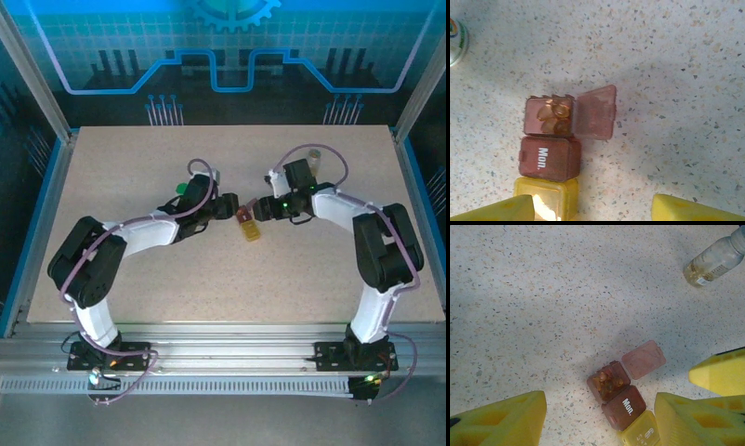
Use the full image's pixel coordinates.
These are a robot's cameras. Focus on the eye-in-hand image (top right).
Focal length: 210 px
Q1. Sideways distance, fingertips to the yellow container at pixel (x=546, y=203)?
A1. 29 mm left

Q2. am I lined up on the lid at pixel (x=596, y=113) to within 20 mm
(yes/no)
A2. No

Q3. Looking down the gripper's axis, how far ahead of the tips is the lid at pixel (x=596, y=113)?
A3. 34 mm

